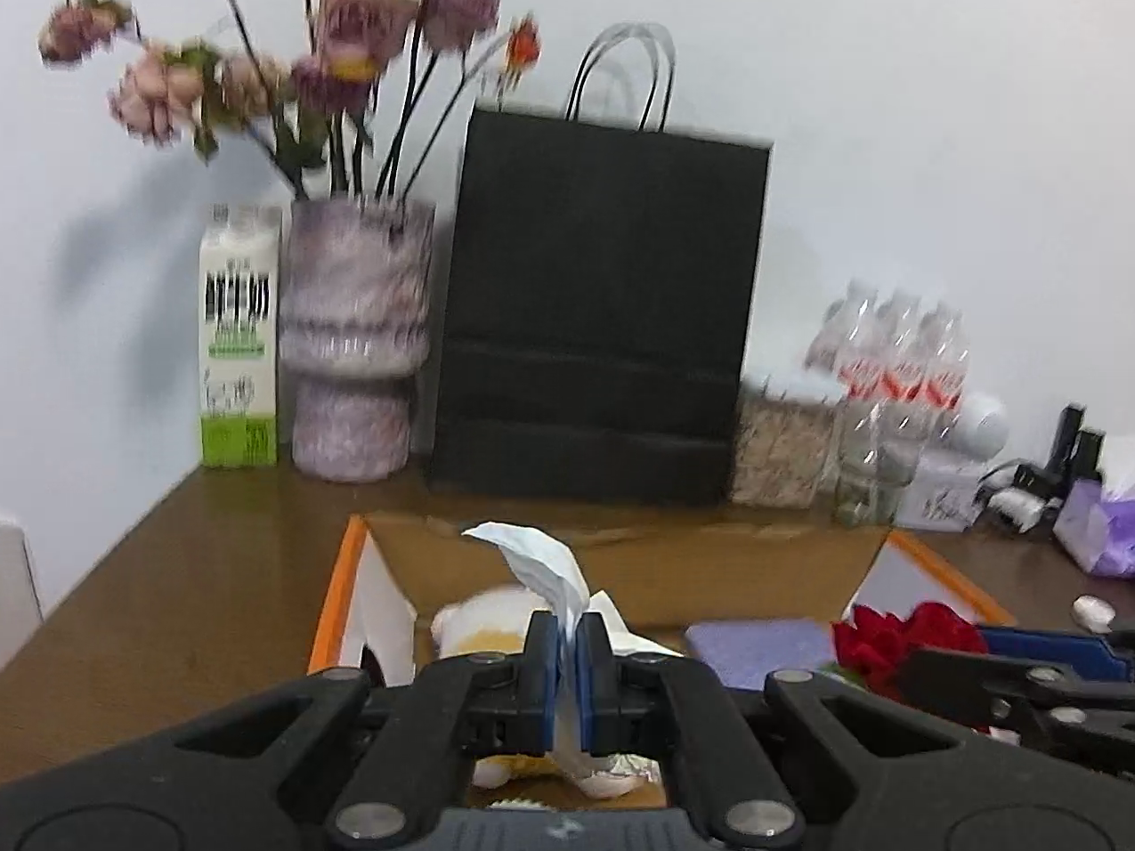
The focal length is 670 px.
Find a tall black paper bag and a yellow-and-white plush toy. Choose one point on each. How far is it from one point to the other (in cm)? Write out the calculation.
Tall black paper bag: at (602, 312), depth ≈ 53.6 cm
Yellow-and-white plush toy: at (484, 624), depth ≈ 29.4 cm
Offset across the image ≈ 20.7 cm
Depth offset = 53.6 - 29.4 = 24.2 cm
Distance = √(offset across the image² + depth offset²) = √(20.7² + 24.2²) = 31.8 cm
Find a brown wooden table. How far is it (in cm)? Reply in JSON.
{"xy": [173, 579], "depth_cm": 37.3}
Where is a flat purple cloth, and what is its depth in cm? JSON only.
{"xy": [760, 642], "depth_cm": 37.2}
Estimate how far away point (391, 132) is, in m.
0.520
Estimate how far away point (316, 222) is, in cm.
47.7
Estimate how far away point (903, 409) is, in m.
0.643
